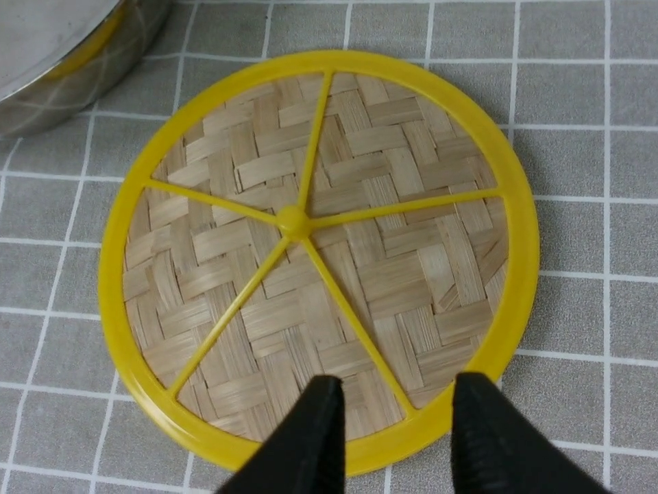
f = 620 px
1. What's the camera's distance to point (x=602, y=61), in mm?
Approximately 311 mm.
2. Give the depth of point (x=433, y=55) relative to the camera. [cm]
Approximately 34.1 cm.
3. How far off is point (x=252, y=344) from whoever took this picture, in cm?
Approximately 28.9 cm.
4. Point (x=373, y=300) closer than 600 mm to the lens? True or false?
True.
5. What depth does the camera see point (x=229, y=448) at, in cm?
Approximately 27.8 cm.
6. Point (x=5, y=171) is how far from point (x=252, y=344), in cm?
Approximately 20.0 cm.
